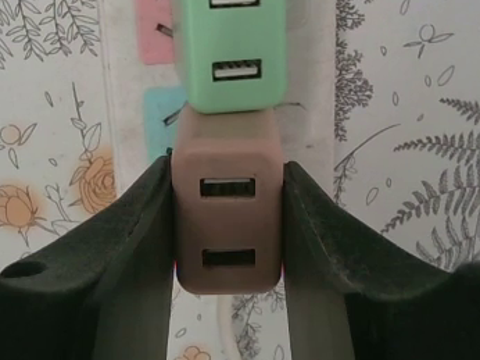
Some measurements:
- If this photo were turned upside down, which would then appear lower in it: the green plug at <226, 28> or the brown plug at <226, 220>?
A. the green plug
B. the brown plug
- A. the green plug
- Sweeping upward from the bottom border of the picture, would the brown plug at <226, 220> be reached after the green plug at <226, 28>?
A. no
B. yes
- A. no
